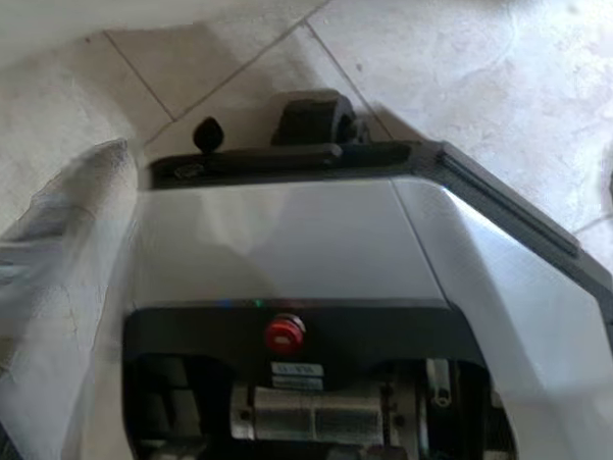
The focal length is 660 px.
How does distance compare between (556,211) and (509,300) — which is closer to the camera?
(509,300)

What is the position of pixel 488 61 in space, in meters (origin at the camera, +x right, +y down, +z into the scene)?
(0.171, -0.158, 0.603)

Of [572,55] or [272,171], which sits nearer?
[272,171]

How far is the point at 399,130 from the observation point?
65.0cm

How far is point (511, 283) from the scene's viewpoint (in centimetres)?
43.0

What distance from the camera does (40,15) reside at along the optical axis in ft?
0.593

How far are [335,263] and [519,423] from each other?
0.176 meters

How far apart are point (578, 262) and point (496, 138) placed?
0.206 meters

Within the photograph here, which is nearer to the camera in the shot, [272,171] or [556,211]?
[272,171]

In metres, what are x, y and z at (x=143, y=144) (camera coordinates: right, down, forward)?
(-0.180, -0.095, 0.732)

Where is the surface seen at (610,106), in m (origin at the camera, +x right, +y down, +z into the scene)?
(0.283, -0.114, 0.594)

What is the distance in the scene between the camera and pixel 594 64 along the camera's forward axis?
58.1 cm

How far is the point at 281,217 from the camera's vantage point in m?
0.455

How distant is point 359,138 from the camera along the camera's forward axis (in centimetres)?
60.2

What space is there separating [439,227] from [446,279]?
3.8 centimetres

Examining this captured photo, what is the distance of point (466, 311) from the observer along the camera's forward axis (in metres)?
0.444

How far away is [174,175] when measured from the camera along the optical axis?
488 millimetres

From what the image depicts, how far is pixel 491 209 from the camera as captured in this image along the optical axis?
1.397 feet

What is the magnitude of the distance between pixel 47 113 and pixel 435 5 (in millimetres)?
443

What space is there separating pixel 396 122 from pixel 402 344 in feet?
0.852

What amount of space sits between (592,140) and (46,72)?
1.882ft
